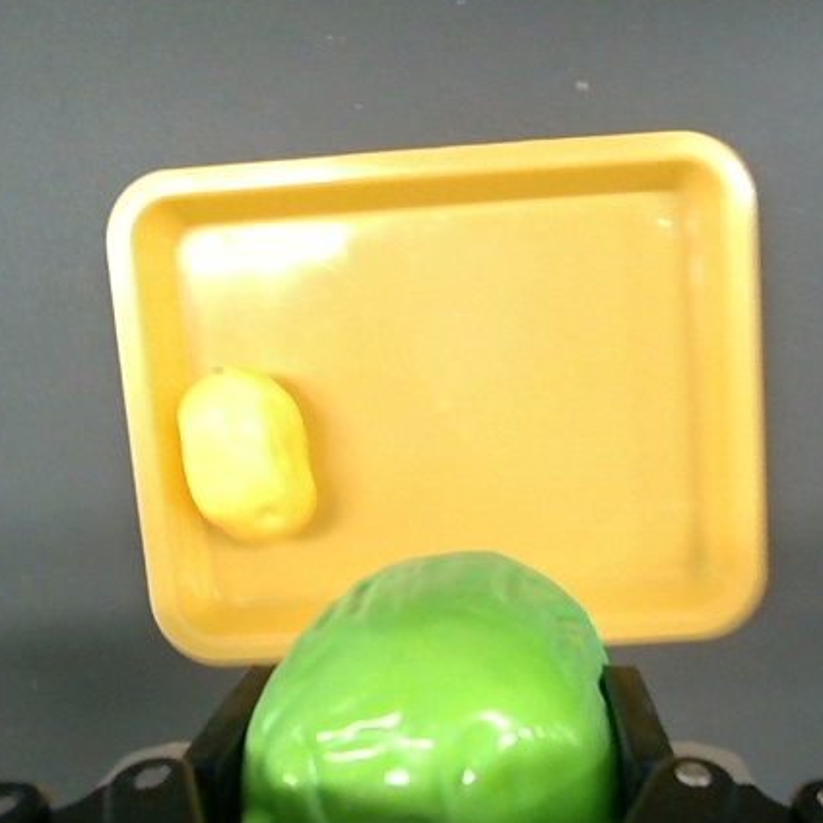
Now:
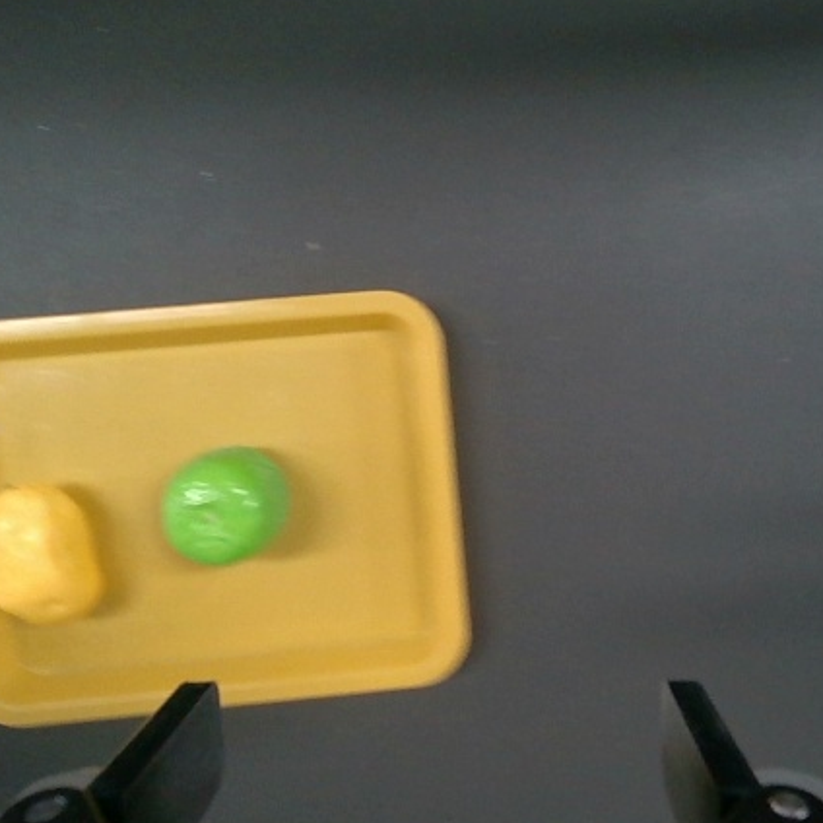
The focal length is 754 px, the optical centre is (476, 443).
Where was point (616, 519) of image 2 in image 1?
out of view
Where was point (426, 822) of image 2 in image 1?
hidden
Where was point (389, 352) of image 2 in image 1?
[672, 219]
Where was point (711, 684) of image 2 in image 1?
out of view
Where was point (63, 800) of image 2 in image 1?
on the gripper
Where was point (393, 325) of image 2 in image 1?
[685, 182]
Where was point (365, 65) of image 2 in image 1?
out of view
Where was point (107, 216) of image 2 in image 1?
[338, 45]
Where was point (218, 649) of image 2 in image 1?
hidden
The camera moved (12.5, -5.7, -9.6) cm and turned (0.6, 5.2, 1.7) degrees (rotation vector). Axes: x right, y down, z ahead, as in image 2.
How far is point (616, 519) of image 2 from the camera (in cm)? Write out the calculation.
Match in image 1: out of view, so can't triangulate
Estimated depth ≈ 53.1 cm
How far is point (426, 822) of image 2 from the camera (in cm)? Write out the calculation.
Match in image 1: hidden, so can't triangulate
Estimated depth ≈ 54.3 cm
